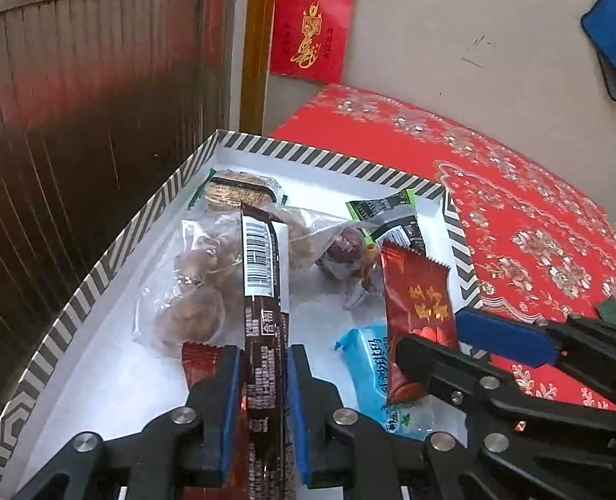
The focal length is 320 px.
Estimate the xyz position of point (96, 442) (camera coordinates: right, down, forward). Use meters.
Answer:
(-0.049, 0.045, 0.053)

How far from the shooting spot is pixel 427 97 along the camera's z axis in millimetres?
643

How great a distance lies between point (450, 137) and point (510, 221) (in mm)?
253

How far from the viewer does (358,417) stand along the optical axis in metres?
0.075

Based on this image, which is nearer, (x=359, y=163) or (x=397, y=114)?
(x=359, y=163)

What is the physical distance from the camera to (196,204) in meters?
0.220

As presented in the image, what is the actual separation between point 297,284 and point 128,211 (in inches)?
15.18

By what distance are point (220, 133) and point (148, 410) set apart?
0.239m

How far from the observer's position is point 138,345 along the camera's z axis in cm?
15.0

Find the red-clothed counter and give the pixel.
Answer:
(526, 223)

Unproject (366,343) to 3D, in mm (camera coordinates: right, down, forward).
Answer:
(31, 47, 158)

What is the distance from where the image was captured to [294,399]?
89mm

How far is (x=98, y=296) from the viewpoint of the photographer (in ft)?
0.476

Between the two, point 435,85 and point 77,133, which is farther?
point 435,85

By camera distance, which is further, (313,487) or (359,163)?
(359,163)

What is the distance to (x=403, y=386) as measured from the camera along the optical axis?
0.408ft

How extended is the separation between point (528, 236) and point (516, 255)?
7.2cm

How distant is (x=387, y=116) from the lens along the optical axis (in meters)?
0.535

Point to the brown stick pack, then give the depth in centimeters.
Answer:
(265,328), 11.4 centimeters
